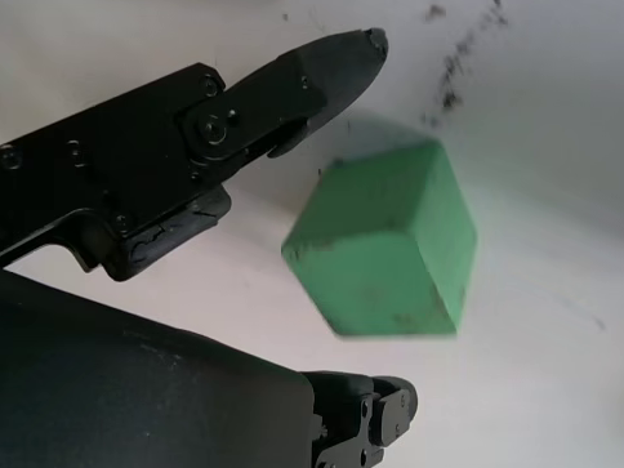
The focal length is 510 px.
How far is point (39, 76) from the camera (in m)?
0.236
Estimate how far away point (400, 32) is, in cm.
15.7
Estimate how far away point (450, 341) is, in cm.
24.1
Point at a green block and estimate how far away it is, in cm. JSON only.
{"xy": [379, 248], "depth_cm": 15.4}
